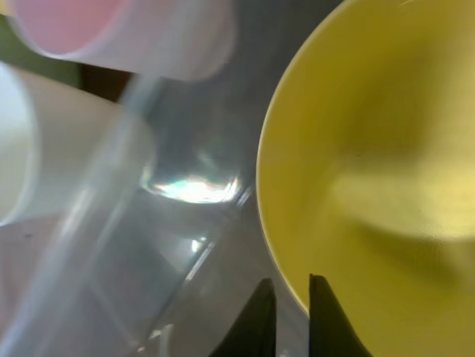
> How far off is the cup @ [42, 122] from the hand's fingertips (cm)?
Distance is 12.8 cm.
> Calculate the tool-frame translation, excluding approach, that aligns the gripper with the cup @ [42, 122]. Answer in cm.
Shift 10.6 cm left and 3.5 cm up.
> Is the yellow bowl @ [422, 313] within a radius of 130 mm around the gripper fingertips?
yep
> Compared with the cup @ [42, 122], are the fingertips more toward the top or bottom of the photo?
The fingertips are closer to the bottom edge than the cup @ [42, 122].
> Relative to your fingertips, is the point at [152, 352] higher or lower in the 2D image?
In the 2D image, the point at [152, 352] appears lower than the fingertips.
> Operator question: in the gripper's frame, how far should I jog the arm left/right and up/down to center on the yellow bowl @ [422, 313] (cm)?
You'd move 5.1 cm right and 2.4 cm down.
